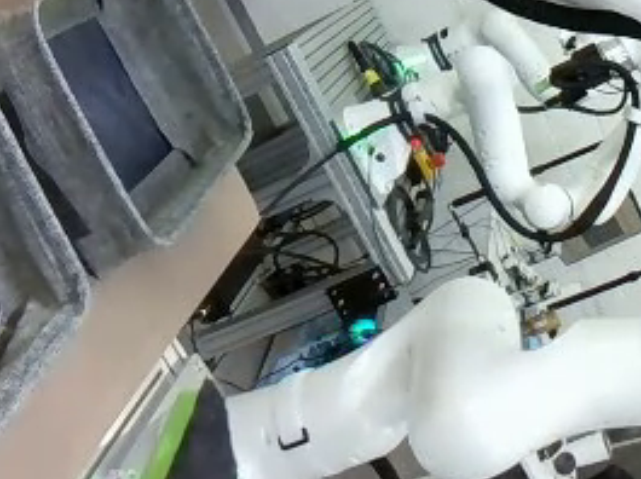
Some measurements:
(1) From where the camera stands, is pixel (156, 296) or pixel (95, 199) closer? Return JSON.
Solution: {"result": "pixel (95, 199)"}
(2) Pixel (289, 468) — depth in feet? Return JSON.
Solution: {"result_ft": 2.9}
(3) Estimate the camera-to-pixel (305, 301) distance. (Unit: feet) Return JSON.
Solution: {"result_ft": 7.1}
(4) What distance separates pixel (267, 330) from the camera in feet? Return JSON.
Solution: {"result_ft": 7.1}
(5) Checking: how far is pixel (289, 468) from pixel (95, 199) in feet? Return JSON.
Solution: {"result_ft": 1.2}
